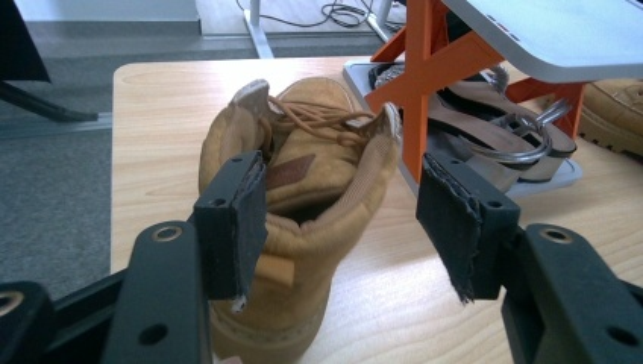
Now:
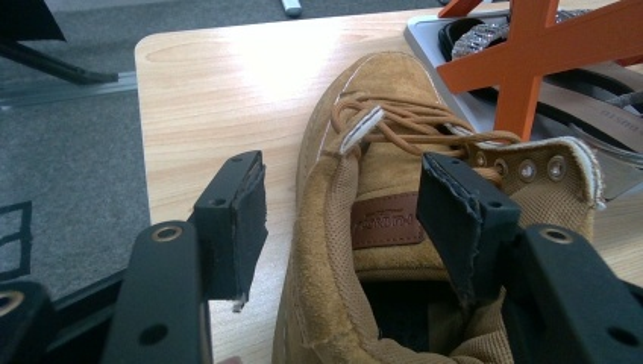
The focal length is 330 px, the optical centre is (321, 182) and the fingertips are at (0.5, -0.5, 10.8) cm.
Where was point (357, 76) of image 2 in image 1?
[288, 92]
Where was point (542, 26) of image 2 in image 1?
[423, 58]
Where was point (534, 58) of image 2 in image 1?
[421, 82]
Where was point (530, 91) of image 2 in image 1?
[420, 107]
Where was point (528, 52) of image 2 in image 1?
[416, 78]
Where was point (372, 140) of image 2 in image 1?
[289, 128]
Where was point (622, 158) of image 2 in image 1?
[491, 156]
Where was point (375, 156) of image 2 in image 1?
[291, 142]
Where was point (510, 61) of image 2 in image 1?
[407, 86]
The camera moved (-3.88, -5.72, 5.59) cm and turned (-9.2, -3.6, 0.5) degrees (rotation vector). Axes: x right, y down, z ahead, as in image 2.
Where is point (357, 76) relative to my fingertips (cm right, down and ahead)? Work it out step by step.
In image 1: (288, 92)
Lens distortion: small
Without the rotation = (288, 92) rotated by (9.2, 3.6, -0.5) degrees = (306, 33)
Disparity in x = 306 − 357 = -51 px
Pixels from centre = 306 − 321 = -15 px
Depth = (focal length × move right − pixels from centre × move ahead) ÷ disparity = (330 × (-3.88) − (-15) × 5.59) ÷ (-51) = (-1280.4 − (-83.85)) ÷ (-51) = -1196.55 ÷ (-51) = 23.5 cm
Right of the camera = (x − centre x) × depth ÷ focal length = (357 − 321) × 23.5 ÷ 330 = 2.6 cm
Down from the camera = (y − centre y) × depth ÷ focal length = (76 − 182) × 23.5 ÷ 330 = -7.5 cm
From the fingertips = (right, down, depth) − fingertips = (2.6, -7.5, 23.5) − (0.5, -0.5, 10.8) = (2.1, -7.0, 12.7) cm
Would closing now pinch that exact spot? no
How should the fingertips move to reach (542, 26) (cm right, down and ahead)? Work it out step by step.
In image 1: (423, 58)
Lens distortion: small
Without the rotation = (423, 58) rotated by (9.2, 3.6, -0.5) degrees = (454, -12)
Disparity in x = 454 − 542 = -88 px
Pixels from centre = 454 − 321 = 133 px
Depth = (focal length × move right − pixels from centre × move ahead) ÷ disparity = (330 × (-3.88) − 133 × 5.59) ÷ (-88) = (-1280.4 − 743.47) ÷ (-88) = -2023.87 ÷ (-88) = 23.0 cm
Right of the camera ≈ 15.6 cm
Down from the camera ≈ -11.0 cm
From the fingertips = (right, down, depth) − fingertips = (15.6, -11.0, 23.0) − (0.5, -0.5, 10.8) = (15.1, -10.5, 12.2) cm
Would closing now pinch that exact spot? no
